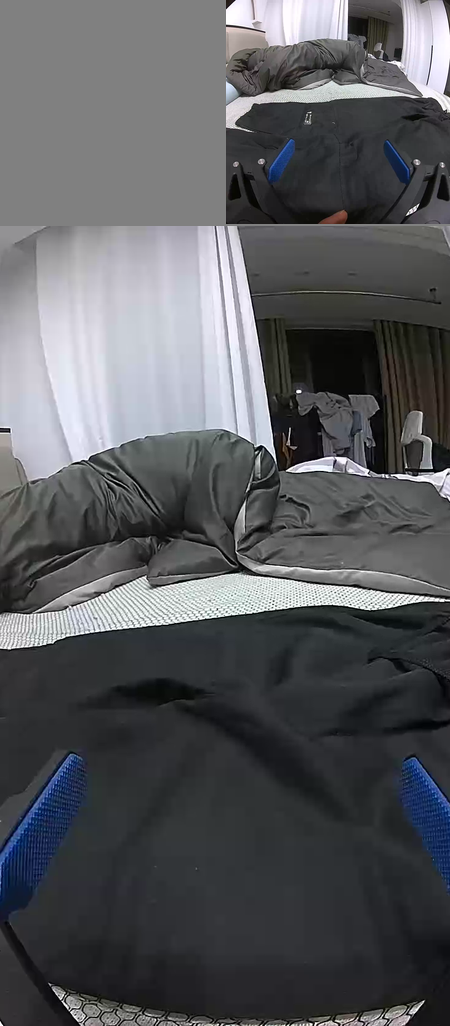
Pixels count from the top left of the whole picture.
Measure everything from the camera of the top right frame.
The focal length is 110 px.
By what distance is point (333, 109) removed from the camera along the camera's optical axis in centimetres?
38.7

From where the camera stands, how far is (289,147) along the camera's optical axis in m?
0.095

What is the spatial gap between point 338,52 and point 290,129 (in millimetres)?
660

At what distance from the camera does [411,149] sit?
20.5 centimetres

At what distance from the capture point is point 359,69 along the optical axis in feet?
2.411

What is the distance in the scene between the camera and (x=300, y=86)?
2.075 feet

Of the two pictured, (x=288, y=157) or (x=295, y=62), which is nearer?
(x=288, y=157)

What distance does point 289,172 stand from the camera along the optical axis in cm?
15.7

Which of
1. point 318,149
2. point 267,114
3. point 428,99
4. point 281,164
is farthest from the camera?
point 428,99

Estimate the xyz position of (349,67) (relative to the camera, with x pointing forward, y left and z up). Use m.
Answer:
(0.726, -0.085, 0.327)

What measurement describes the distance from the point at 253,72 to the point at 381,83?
2.919 feet

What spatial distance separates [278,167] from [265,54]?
0.824m

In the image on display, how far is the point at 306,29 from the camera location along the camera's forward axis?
62.22 inches

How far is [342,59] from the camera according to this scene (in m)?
0.723

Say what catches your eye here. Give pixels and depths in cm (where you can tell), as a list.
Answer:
- pants [342, 131]: 27.9 cm
- bed [286, 96]

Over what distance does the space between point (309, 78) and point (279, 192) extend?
655mm

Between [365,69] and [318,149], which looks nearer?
[318,149]

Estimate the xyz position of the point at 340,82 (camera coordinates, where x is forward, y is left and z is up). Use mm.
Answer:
(698, -14, 196)
